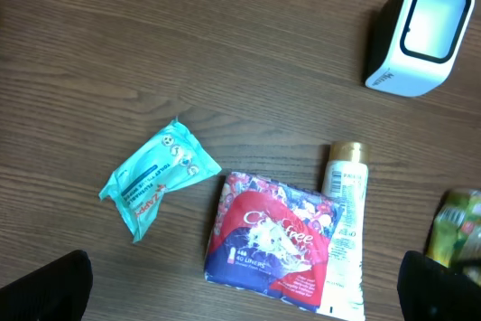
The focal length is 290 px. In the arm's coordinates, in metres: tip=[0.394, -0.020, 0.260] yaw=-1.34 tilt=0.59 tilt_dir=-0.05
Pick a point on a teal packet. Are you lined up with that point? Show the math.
Teal packet: at (171, 163)
Where the gripper would land: (197, 214)
Offset right in the picture ≈ -0.032 m
Offset up in the picture ≈ 0.058 m
Picture right, in the arm's axes = (cos(yaw), sin(yaw)) = (cos(-1.34), sin(-1.34)) = (0.229, -0.973)
Picture up, in the arm's axes = (-sin(yaw), cos(yaw)) = (0.973, 0.229)
Move = offset right · picture right + offset up · picture up = -0.032 · (0.229, -0.973) + 0.058 · (0.973, 0.229) = (0.049, 0.044) m
New position = tip + move = (0.394, -0.020) + (0.049, 0.044) = (0.443, 0.024) m
Distance to move = √(0.049² + 0.044²) = 0.066 m
Lined up (within 0.02 m)? 0.066 ≥ 0.02, so no
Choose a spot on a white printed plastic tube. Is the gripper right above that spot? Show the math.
White printed plastic tube: at (347, 170)
Where the gripper would land: (197, 214)
Offset right in the picture ≈ 0.170 m
Offset up in the picture ≈ 0.053 m
Picture right, in the arm's axes = (cos(yaw), sin(yaw)) = (cos(-1.34), sin(-1.34)) = (0.229, -0.973)
Picture up, in the arm's axes = (-sin(yaw), cos(yaw)) = (0.973, 0.229)
Move = offset right · picture right + offset up · picture up = 0.170 · (0.229, -0.973) + 0.053 · (0.973, 0.229) = (0.090, -0.153) m
New position = tip + move = (0.394, -0.020) + (0.090, -0.153) = (0.484, -0.173) m
Distance to move = √(0.090² + (-0.153)²) = 0.178 m
Lined up (within 0.02 m)? 0.178 ≥ 0.02, so no
